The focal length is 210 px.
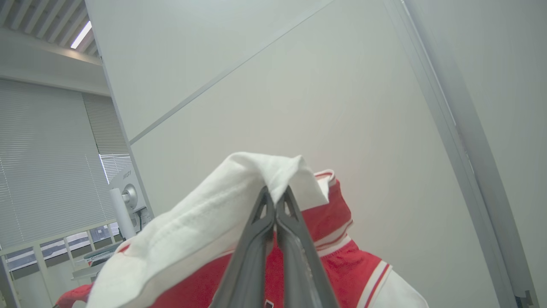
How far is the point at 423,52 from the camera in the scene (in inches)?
13.84

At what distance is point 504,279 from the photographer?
36.3cm

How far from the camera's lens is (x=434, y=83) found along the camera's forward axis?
35.2cm
